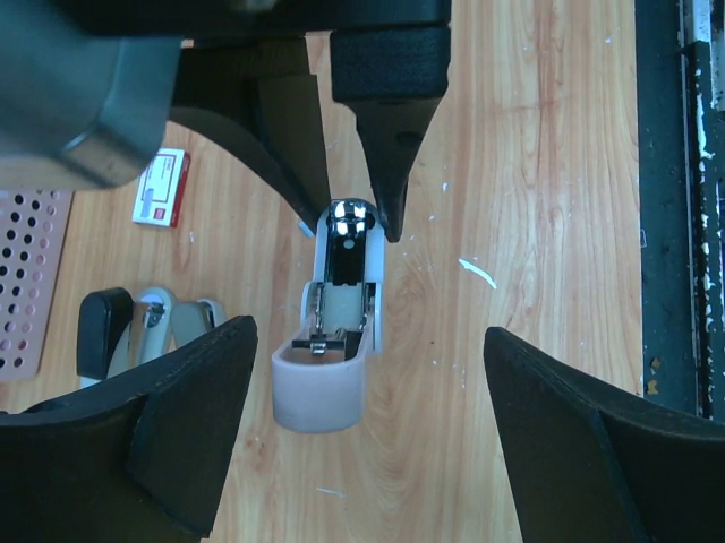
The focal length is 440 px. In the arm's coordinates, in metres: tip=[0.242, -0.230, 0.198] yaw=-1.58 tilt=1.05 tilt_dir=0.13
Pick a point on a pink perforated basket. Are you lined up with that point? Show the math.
Pink perforated basket: at (34, 215)
Spot straight below the gripper: (367, 330)
Gap right in the image ~ -0.330 m
Gap up in the image ~ 0.100 m
Image right, in the arm's axes = (cos(yaw), sin(yaw)) = (cos(-1.58), sin(-1.58)) = (-0.009, -1.000)
Image up, in the arm's axes = (-sin(yaw), cos(yaw)) = (1.000, -0.009)
Move = gap right * image right + gap up * image up = -0.330 * (-0.009, -1.000) + 0.100 * (1.000, -0.009) = (0.103, 0.329) m
Goal = tip + move = (0.242, -0.230) + (0.103, 0.329) = (0.345, 0.099) m
Distance to move = sqrt(0.103**2 + 0.329**2) = 0.345 m
Lined up (within 0.02 m)? 0.345 >= 0.02, so no
